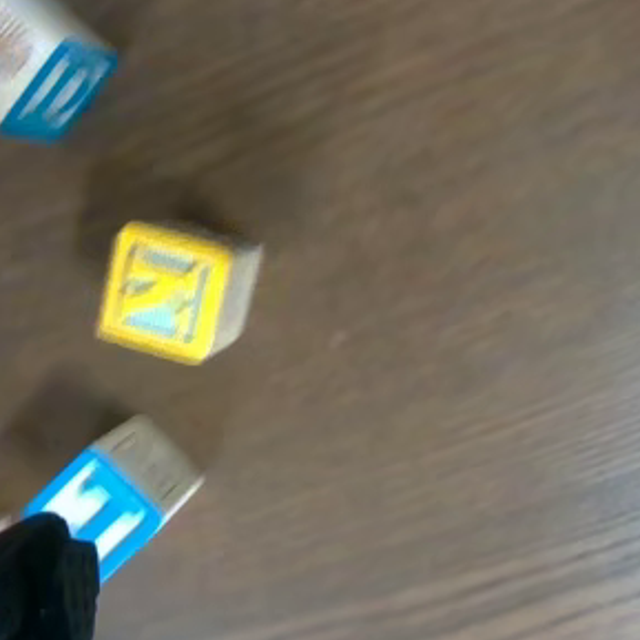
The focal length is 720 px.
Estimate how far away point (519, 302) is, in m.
0.217
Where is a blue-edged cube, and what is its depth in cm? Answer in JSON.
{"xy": [129, 483], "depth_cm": 19.9}
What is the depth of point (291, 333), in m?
0.221
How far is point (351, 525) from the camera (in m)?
0.229
